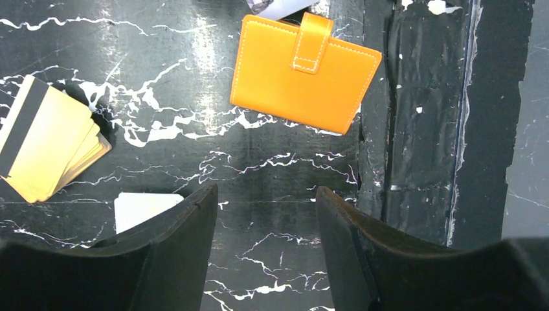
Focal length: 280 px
In the real world, how wide is the orange card holder?
[A] 169 mm [B] 454 mm [C] 103 mm [D] 277 mm
[C]
what is distance of the orange card holder to the camera
[A] 213 mm [B] 116 mm
[A]
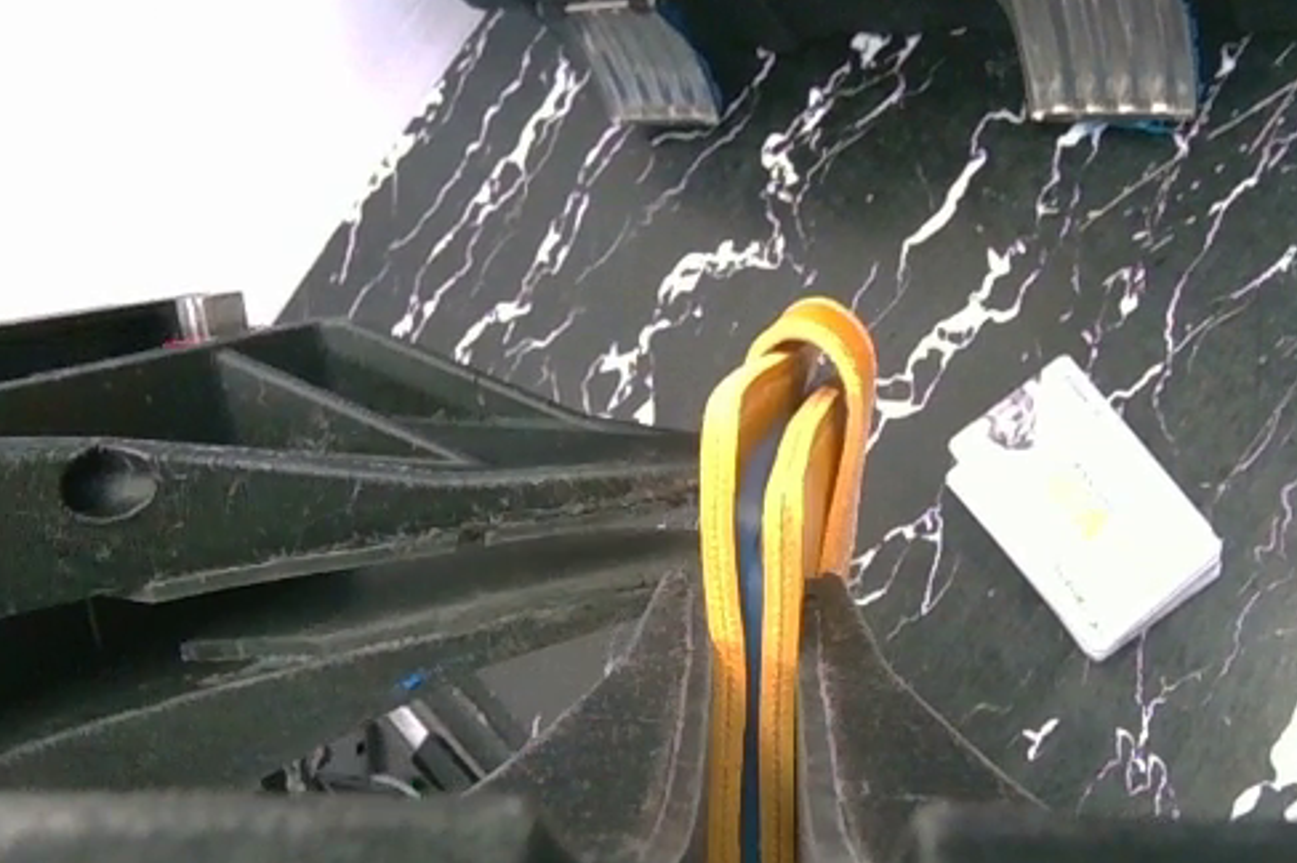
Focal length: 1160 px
In the real world, how wide is the white VIP credit card?
[A] 59 mm [B] 95 mm [C] 36 mm [D] 23 mm
[A]
what is distance of the white VIP credit card to the camera
[A] 267 mm [B] 609 mm [C] 403 mm
[C]
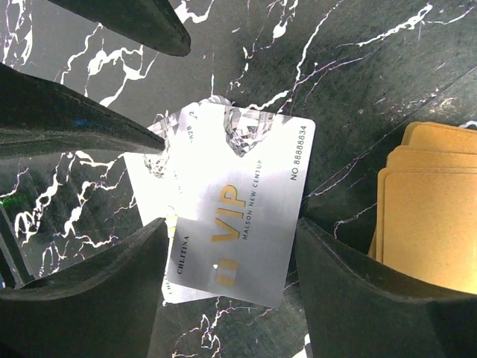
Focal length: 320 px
what is distance of the white VIP credit card at (239,156) to the camera
[A] 468 mm [B] 263 mm [C] 833 mm [D] 148 mm
[D]
